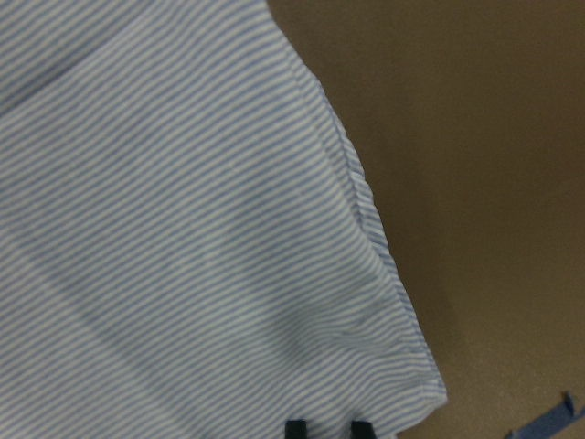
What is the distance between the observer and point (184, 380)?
143 millimetres

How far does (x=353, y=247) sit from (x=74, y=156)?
0.295 ft

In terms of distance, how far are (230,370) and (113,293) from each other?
4.6 cm

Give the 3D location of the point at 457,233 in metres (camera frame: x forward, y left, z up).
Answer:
(0.154, -0.060, -0.006)

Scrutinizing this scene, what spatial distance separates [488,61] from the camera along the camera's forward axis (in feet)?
0.49

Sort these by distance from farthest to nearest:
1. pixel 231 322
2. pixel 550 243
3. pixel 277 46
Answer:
pixel 550 243
pixel 231 322
pixel 277 46

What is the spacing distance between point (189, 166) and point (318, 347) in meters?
0.07

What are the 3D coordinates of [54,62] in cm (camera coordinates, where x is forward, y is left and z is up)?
(12.5, 7.1, 4.6)

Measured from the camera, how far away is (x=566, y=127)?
15.5 centimetres

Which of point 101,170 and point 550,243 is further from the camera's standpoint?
point 550,243

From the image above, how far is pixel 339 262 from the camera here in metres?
0.13

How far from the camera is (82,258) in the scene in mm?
136

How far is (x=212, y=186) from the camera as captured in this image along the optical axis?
4.99 inches

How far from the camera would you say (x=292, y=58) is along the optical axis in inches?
4.98

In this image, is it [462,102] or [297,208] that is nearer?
[297,208]

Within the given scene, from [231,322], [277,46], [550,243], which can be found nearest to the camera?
[277,46]

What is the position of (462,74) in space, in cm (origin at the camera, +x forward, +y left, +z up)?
(15.0, -6.0, 5.1)

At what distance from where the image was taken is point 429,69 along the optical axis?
14.9cm

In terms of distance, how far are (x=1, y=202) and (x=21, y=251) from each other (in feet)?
0.05

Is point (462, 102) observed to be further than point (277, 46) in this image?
Yes

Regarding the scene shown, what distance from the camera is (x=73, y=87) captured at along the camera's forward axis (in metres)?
0.13

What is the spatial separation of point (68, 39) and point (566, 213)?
0.589 ft

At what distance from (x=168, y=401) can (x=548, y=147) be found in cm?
16.3
